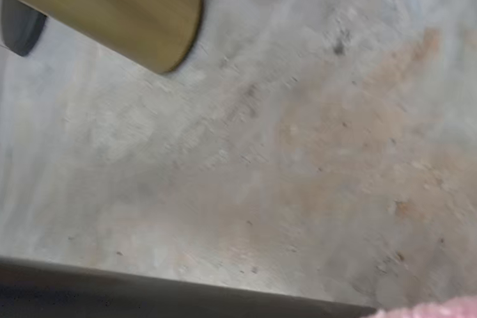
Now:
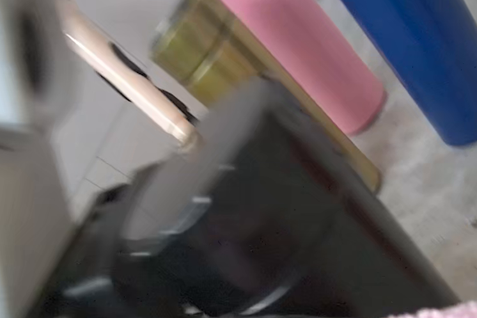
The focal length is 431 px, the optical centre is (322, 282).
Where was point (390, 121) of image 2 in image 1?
out of view
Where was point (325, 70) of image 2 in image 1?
out of view
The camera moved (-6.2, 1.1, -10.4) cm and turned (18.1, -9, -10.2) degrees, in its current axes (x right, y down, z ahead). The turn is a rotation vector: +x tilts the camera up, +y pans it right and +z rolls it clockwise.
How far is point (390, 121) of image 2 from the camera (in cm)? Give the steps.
Match in image 1: out of view, so can't triangulate
Estimated depth ≈ 44.0 cm
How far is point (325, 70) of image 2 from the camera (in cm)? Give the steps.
Match in image 1: out of view, so can't triangulate
Estimated depth ≈ 44.6 cm
